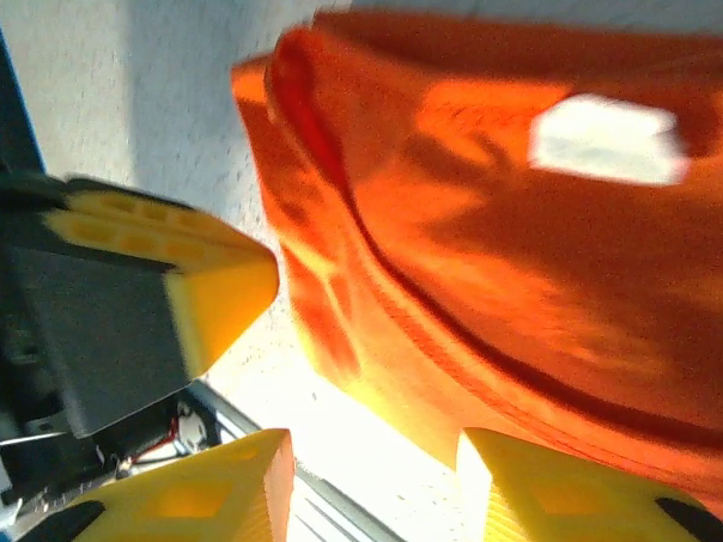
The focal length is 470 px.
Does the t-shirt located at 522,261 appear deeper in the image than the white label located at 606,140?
yes
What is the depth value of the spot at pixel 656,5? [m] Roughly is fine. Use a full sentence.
In this image, the depth of the spot at pixel 656,5 is roughly 0.11 metres.
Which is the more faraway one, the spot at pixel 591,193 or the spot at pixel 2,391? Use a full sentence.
Between the spot at pixel 591,193 and the spot at pixel 2,391, the one lying at greater depth is the spot at pixel 2,391.
